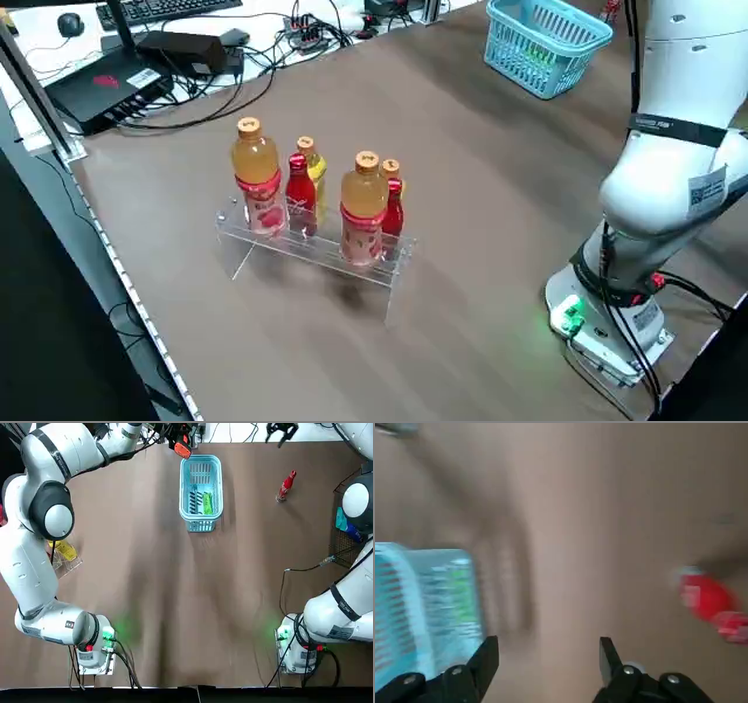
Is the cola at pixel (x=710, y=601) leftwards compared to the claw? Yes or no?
no
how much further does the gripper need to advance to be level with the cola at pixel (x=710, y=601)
approximately 11.2 centimetres
